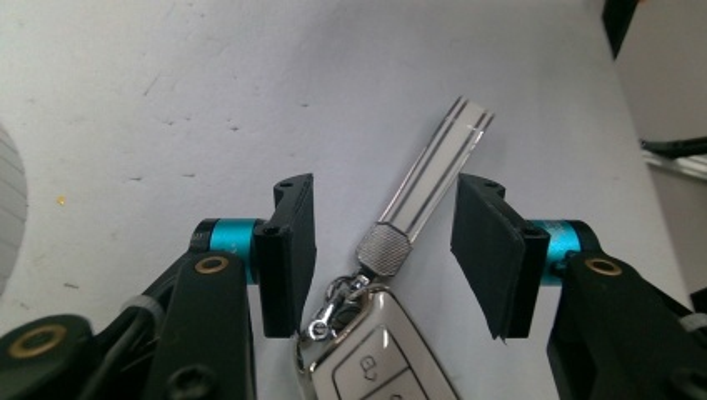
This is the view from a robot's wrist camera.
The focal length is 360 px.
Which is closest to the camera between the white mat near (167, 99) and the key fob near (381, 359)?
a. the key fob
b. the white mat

a.

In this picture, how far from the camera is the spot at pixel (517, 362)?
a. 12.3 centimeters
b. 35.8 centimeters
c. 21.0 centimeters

a.

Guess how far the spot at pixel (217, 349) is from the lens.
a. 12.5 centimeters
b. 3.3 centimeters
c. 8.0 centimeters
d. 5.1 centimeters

d.

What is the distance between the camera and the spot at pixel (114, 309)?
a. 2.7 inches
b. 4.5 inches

b.

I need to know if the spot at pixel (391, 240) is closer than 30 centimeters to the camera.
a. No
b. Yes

b.

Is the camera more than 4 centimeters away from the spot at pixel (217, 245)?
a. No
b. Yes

b.

